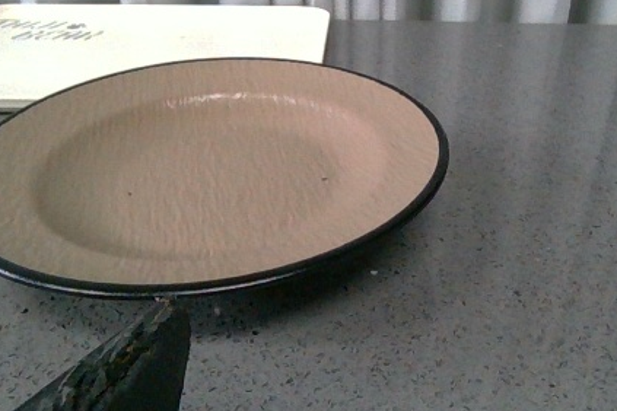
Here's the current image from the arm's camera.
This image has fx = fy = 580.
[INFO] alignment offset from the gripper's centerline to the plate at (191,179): 0.099 m to the left; 0.080 m down
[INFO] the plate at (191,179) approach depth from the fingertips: 0.189 m
